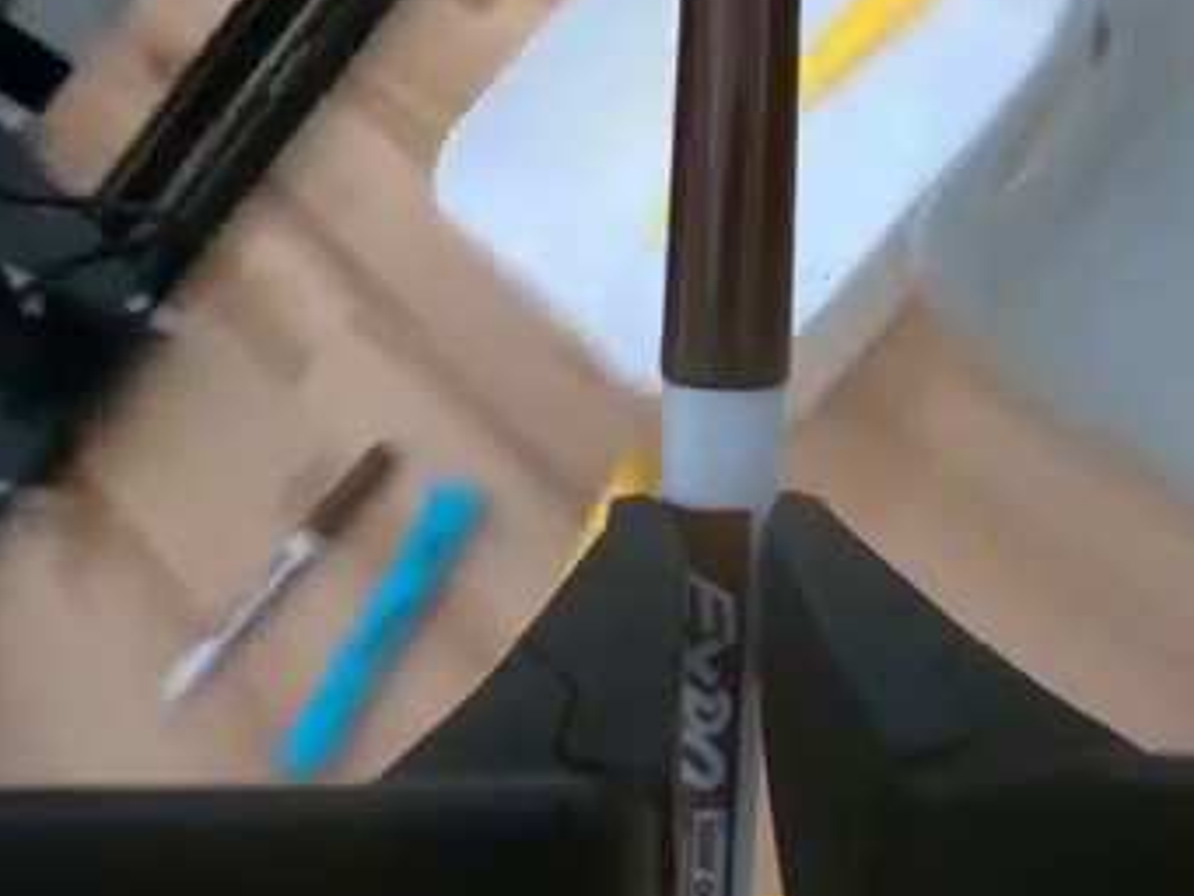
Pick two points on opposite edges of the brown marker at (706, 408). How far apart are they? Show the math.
Physical size: about 1.1 cm
Opposite edges: (664, 407), (783, 411)
Apparent size = sqrt((783 - 664)^2 + (411 - 407)^2) = 119 px
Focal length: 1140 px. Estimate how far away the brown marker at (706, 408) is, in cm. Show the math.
Distance from the camera = focal length * physical size / apparent size = 1140 * 1.1 / 119 = 10.5 cm
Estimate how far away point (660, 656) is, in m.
0.073
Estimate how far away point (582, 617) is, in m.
0.078
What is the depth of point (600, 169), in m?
0.437
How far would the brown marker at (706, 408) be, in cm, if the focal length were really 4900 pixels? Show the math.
Distance from the camera = focal length * physical size / apparent size = 4900 * 1.1 / 119 = 45.3 cm
